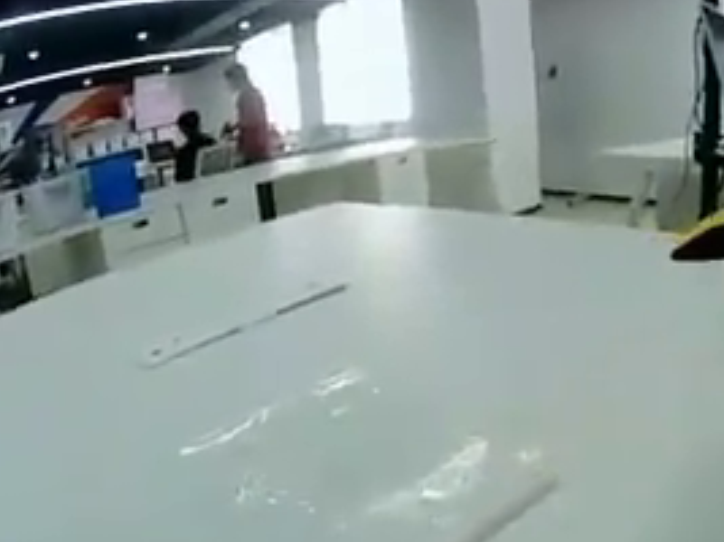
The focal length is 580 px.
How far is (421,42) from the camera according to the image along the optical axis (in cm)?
453.6

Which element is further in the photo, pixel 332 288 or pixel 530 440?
pixel 332 288

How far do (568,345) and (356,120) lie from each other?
5.670 metres

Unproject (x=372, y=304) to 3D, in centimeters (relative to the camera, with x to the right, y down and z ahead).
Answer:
(1.3, 4.0, 67.9)

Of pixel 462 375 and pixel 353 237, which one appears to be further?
pixel 353 237

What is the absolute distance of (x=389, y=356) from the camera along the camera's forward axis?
1.718 feet

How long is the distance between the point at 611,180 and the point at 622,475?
4.809 m

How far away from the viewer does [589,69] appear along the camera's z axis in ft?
14.837

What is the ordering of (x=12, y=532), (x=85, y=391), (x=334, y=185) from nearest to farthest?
(x=12, y=532), (x=85, y=391), (x=334, y=185)

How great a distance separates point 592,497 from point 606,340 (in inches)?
8.99

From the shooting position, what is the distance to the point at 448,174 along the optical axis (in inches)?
165.20

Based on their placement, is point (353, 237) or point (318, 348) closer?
point (318, 348)

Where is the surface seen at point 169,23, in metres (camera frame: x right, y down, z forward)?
(-2.289, -2.871, 5.934)

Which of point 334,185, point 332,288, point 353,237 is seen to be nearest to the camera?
point 332,288

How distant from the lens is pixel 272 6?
6117mm

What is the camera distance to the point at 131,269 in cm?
113.3

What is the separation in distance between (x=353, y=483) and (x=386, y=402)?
0.103 meters

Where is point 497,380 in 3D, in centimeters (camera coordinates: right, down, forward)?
(10.8, 8.7, 44.5)

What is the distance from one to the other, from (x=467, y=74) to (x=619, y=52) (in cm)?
137.0

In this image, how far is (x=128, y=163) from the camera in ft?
7.749

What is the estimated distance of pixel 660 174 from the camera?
2.083 m

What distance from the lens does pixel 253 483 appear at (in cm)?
36.1

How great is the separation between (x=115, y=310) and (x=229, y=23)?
6.383 m
